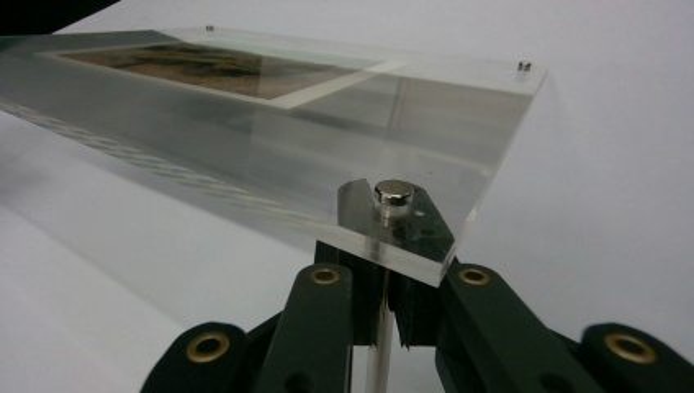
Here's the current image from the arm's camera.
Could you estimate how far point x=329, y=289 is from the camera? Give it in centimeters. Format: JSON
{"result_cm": 6.8}
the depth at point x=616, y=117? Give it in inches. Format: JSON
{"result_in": 8.3}
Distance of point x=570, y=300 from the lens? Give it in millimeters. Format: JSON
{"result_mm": 140}
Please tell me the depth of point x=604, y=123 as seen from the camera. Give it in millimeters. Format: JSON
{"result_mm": 207}
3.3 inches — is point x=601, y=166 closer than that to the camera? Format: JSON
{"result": false}
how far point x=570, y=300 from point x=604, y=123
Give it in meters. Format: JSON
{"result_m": 0.124}
